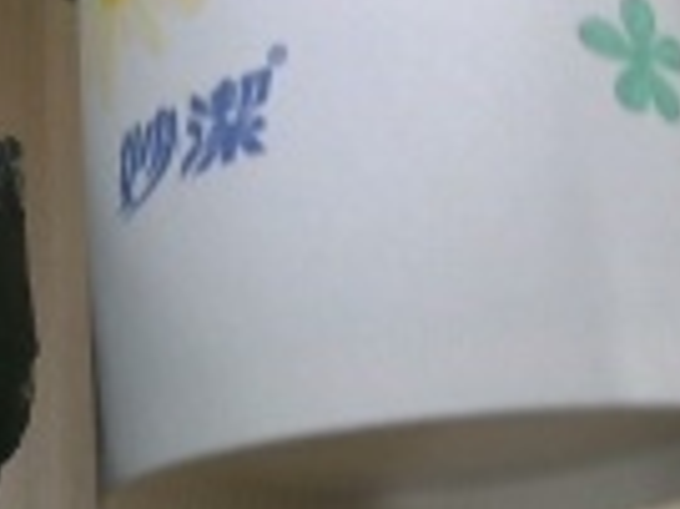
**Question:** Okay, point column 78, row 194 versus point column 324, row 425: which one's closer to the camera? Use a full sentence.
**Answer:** Of the two, point column 78, row 194 and point column 324, row 425, the one nearest the camera is point column 324, row 425.

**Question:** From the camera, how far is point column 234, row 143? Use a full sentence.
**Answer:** Point column 234, row 143 is at a depth of 7.3 centimeters.

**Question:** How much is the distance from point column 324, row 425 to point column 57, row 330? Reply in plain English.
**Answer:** Straight-line distance, point column 324, row 425 to point column 57, row 330: 17.3 centimeters.

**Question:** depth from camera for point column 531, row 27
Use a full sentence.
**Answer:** The depth at point column 531, row 27 is 6.4 centimeters.

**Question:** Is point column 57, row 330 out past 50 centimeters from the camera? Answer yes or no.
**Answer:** no

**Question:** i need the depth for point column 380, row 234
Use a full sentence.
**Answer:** The distance from the camera to point column 380, row 234 is 6.9 centimeters.

